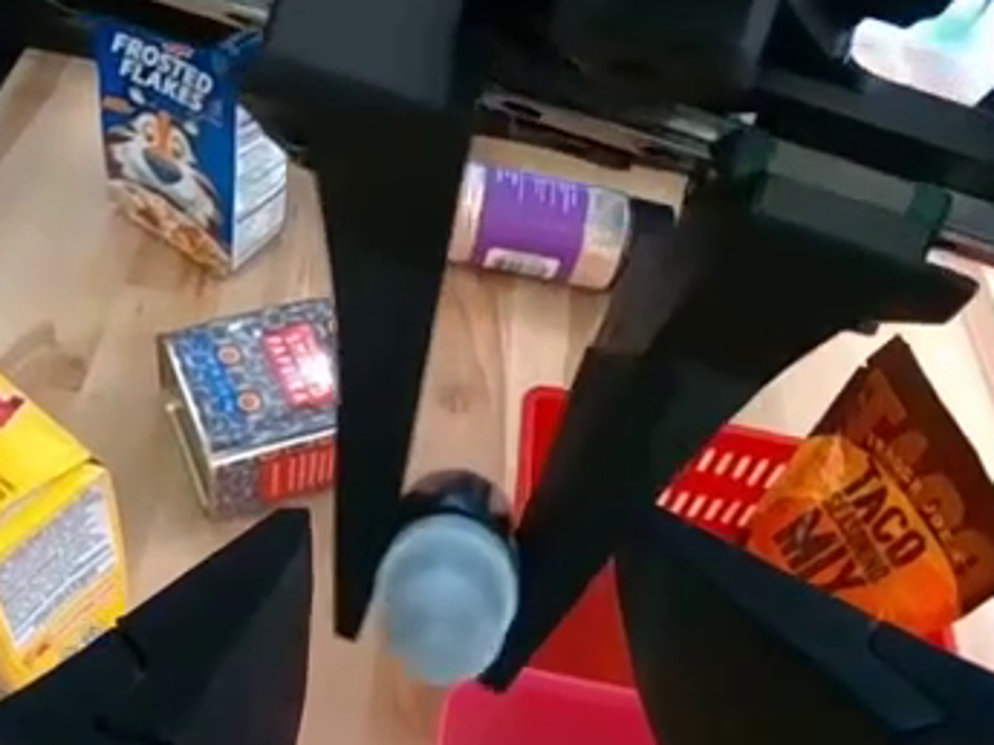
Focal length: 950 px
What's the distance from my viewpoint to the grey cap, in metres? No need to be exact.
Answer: The depth is 0.11 m.
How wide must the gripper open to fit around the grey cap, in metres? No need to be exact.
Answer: About 0.02 m across.
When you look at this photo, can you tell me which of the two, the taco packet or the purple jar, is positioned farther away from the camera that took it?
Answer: The purple jar, I'd say.
